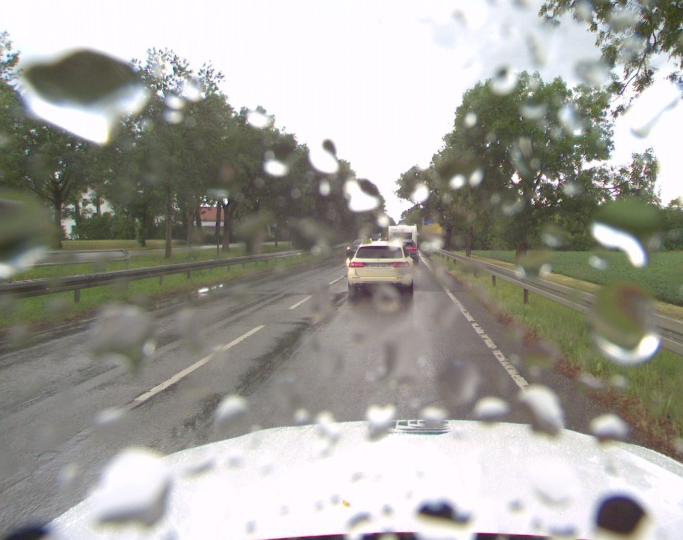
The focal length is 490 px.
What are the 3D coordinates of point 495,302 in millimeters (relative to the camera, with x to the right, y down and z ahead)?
(3435, 721, 10553)

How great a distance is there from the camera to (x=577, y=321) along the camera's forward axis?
7.76 meters

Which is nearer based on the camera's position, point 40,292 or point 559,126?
point 40,292

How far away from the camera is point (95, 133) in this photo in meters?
32.7

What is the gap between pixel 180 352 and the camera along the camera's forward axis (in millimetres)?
7107

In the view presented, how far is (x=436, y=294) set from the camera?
12945 millimetres

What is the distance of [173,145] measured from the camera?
30976 millimetres

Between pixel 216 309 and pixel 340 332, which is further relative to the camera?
pixel 216 309

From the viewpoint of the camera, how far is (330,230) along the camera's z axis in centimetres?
6229

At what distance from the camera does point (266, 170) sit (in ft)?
139

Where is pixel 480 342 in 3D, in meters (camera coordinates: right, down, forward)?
(2.02, 1.02, 6.91)

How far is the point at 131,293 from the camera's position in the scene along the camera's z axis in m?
13.8

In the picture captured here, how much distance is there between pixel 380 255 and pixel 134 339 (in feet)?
21.6

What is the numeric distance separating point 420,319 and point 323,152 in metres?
45.9

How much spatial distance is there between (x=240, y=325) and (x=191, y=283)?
28.9ft

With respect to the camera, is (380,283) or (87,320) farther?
(380,283)

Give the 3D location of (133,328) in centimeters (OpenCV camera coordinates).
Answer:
(-352, 97, 908)

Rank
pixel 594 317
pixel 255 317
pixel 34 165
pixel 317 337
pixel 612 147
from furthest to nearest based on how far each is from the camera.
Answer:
pixel 34 165, pixel 612 147, pixel 255 317, pixel 317 337, pixel 594 317

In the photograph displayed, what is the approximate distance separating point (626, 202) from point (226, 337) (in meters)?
18.0

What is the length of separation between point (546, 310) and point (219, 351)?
19.4ft

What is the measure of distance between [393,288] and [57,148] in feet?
99.9

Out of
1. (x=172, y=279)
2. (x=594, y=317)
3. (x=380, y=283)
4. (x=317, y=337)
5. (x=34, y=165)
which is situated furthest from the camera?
(x=34, y=165)

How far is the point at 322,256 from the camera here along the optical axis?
41.7 metres
